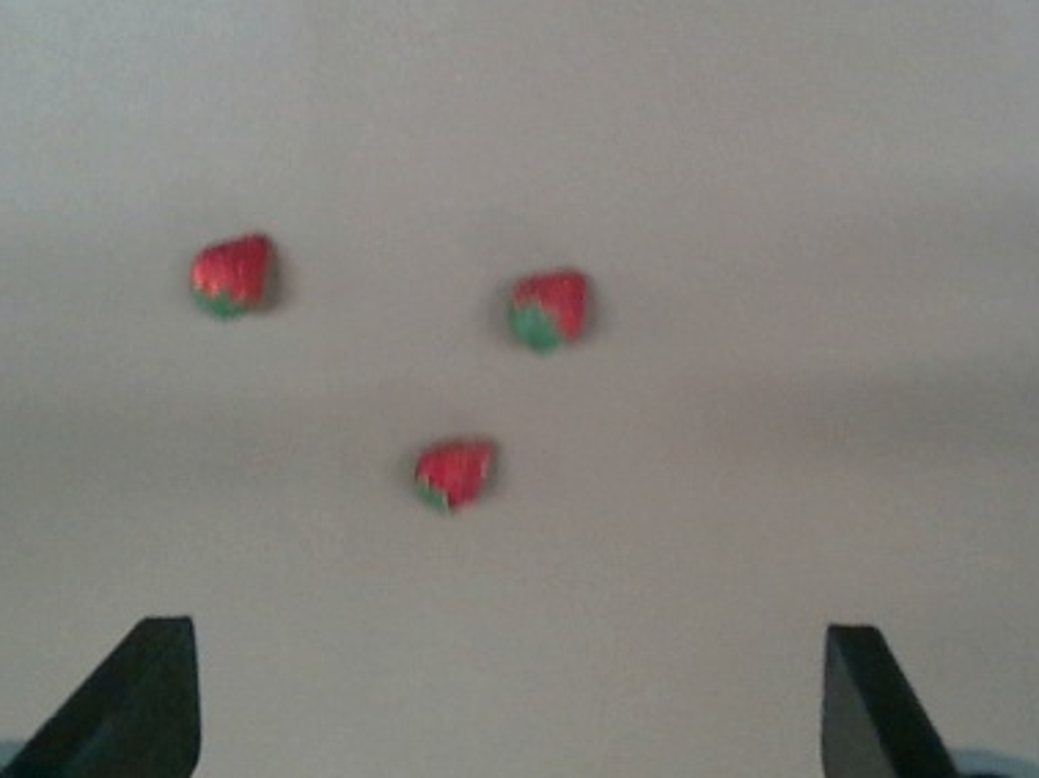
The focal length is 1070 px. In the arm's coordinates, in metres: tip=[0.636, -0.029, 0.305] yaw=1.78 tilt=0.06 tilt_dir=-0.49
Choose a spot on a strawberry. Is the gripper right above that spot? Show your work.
Strawberry: pixel (551, 303)
Spot straight below the gripper: (588, 284)
Error right in the image ≈ -0.014 m
Error up in the image ≈ -0.005 m
Image right, in the arm's axes = (cos(yaw), sin(yaw)) = (cos(1.78), sin(1.78)) = (-0.208, 0.978)
Image up, in the arm's axes = (-sin(yaw), cos(yaw)) = (-0.978, -0.208)
Move = error right × image right + error up × image up = -0.014 × (-0.208, 0.978) + (-0.005) × (-0.978, -0.208) = (0.008, -0.013) m
Target = tip + move = (0.636, -0.029) + (0.008, -0.013) = (0.644, -0.042) m
Distance to move = √(0.008² + (-0.013)²) = 0.015 m
Lined up (within 0.02 m)? 0.015 < 0.02, so yes
